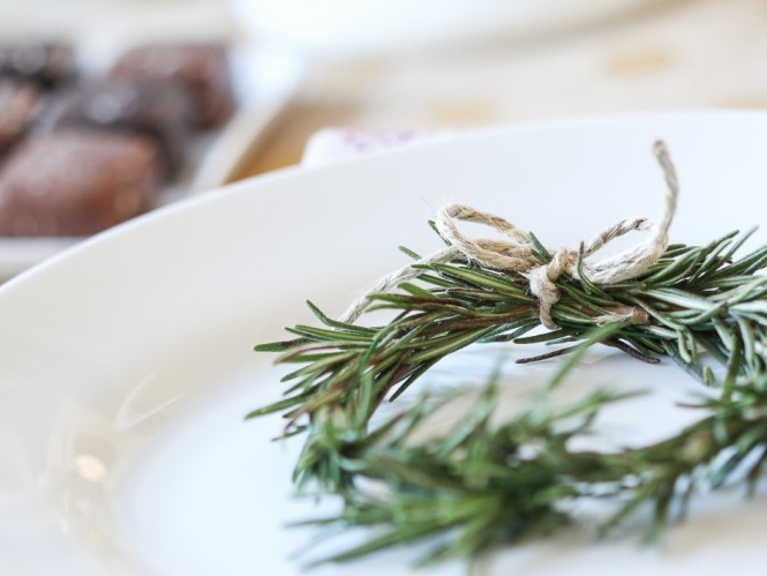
the rosemary wreath depth (mm): 325
measured depth of the knotted twine (mm): 389
viewer distance to the surface at (445, 506) (mm): 318
direct distance the knotted twine at (528, 257)–the rosemary wreath at (535, 440) (mm): 72
the surface at (140, 567) z-depth (mm): 343
